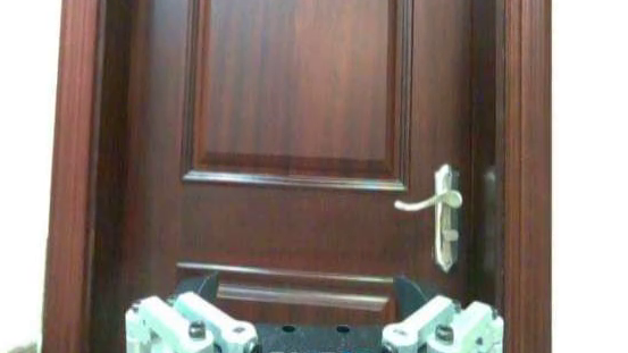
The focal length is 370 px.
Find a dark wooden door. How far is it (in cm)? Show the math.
Location: (301, 76)
Opposite edges: (125, 155), (470, 155)
Size in pixels = 470 - 125 = 345 px
Real size ≈ 67.8 cm
Depth = focal length · real size / size in pixels = 370 · 67.8 / 345 = 72.7 cm
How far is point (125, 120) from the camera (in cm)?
73.5
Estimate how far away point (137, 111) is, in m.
0.754
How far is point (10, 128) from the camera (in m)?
0.678
